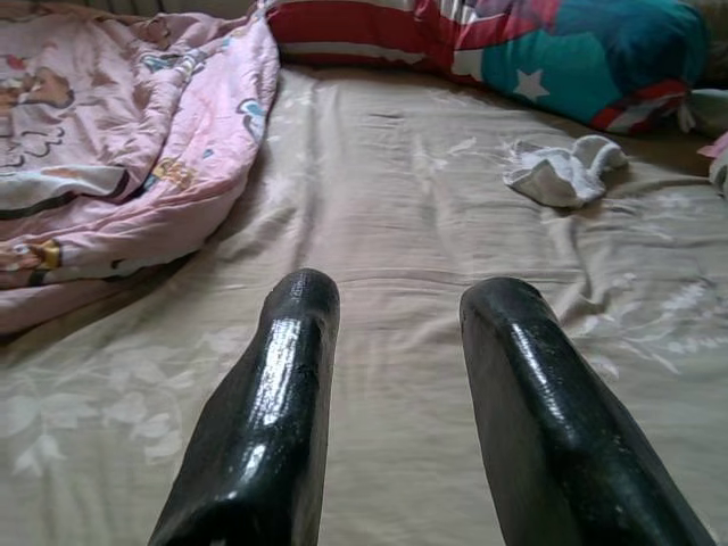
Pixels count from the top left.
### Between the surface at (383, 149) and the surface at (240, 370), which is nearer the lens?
The surface at (240, 370) is nearer.

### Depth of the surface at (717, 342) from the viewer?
I'd estimate 428mm.

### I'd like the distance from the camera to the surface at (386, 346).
407mm.

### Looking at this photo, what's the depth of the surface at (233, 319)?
Close to 422mm.

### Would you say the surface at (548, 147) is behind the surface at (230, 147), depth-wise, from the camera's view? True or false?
True

